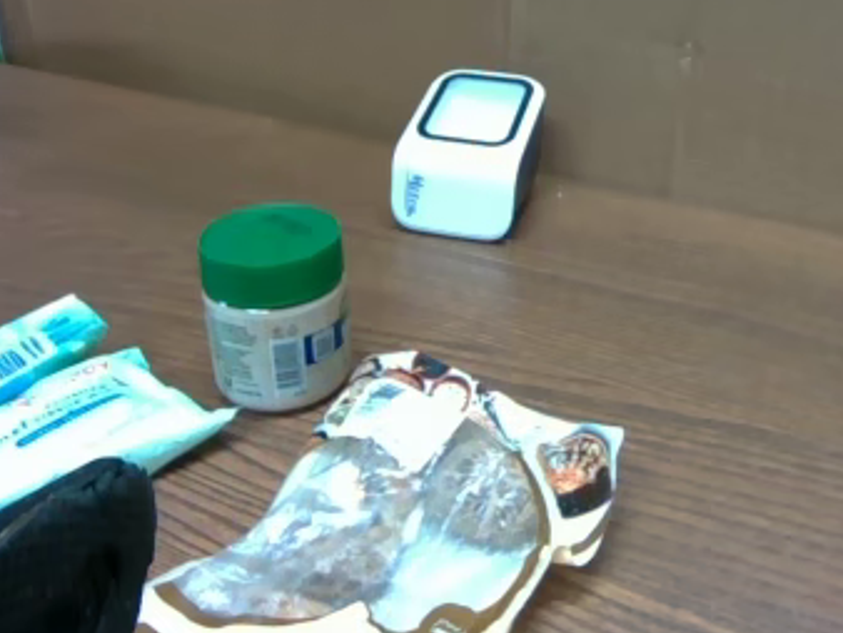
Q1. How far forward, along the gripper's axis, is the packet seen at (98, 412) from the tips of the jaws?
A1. 0.203 meters

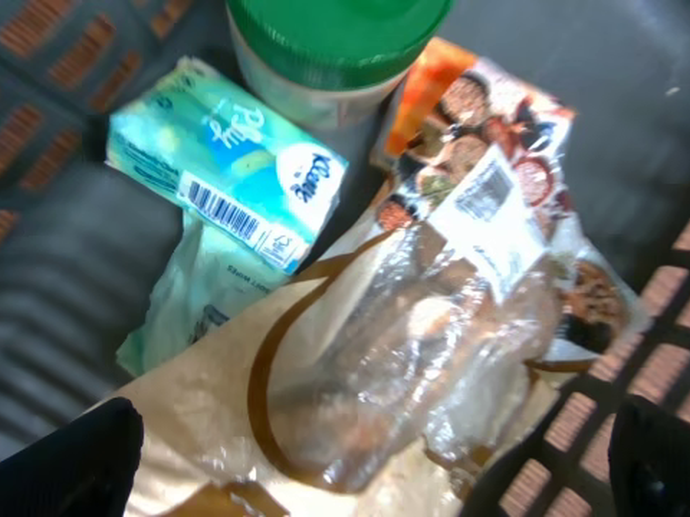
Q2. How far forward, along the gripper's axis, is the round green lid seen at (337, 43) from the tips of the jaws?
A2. 0.070 meters

